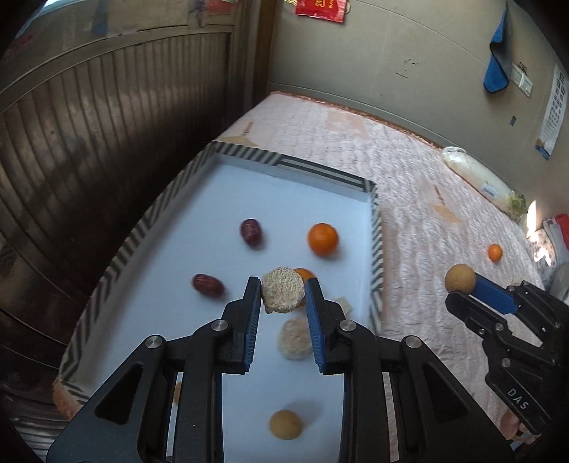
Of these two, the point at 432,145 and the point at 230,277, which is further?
the point at 432,145

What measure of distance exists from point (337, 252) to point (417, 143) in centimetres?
48.2

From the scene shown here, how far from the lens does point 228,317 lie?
0.280 ft

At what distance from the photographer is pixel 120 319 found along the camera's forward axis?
147mm

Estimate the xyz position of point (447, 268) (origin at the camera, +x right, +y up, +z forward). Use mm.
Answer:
(226, -48, 233)

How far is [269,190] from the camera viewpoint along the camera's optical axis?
26.8 centimetres

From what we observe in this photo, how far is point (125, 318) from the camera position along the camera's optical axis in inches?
5.87

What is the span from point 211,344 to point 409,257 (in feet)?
0.812

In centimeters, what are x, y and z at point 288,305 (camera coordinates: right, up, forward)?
(0.4, -3.9, 11.4)

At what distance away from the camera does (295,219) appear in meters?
0.245

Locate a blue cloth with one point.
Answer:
[498,61]

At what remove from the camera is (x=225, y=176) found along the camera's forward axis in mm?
275

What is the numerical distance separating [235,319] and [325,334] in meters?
0.037

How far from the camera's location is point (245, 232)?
8.15 inches

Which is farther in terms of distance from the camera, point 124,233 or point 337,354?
point 124,233

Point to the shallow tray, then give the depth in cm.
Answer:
(375, 249), 20.2 cm

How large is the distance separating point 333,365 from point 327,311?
0.027m

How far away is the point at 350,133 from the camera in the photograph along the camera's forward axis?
42.2cm

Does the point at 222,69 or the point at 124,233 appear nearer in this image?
the point at 124,233
